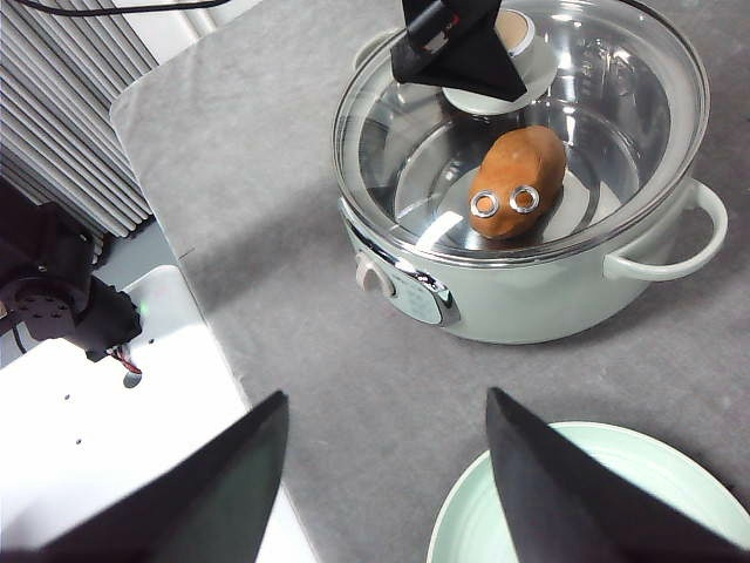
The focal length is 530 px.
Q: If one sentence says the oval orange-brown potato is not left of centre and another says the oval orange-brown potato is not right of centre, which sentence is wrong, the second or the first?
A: The second
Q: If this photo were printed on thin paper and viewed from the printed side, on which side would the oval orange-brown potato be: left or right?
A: Right
